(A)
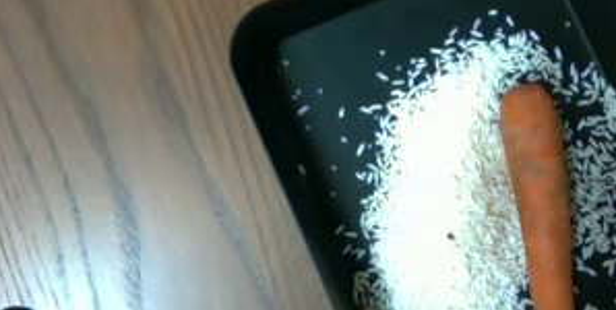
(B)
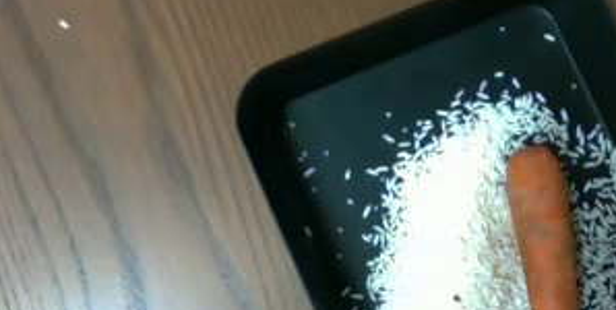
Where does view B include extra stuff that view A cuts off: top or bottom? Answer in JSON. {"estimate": "top"}
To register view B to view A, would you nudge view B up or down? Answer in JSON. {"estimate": "up"}
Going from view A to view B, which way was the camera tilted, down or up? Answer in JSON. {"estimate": "up"}
